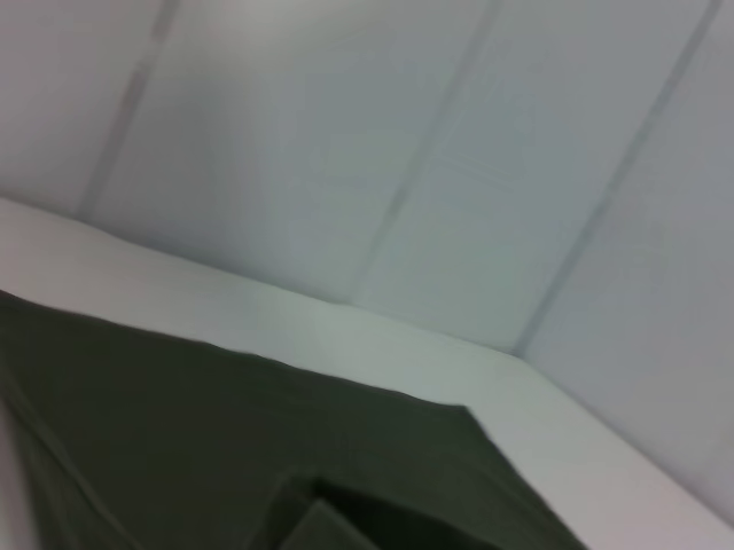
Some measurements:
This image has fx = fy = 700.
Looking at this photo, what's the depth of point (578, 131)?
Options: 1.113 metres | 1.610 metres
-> 1.113 metres
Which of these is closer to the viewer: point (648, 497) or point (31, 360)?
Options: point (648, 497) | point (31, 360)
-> point (31, 360)
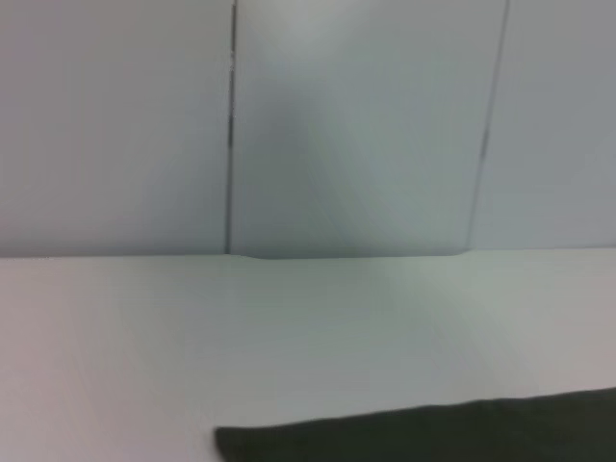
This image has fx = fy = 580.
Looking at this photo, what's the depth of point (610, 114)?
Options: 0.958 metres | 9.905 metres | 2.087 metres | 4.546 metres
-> 0.958 metres
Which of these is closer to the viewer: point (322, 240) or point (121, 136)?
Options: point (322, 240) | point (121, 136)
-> point (121, 136)
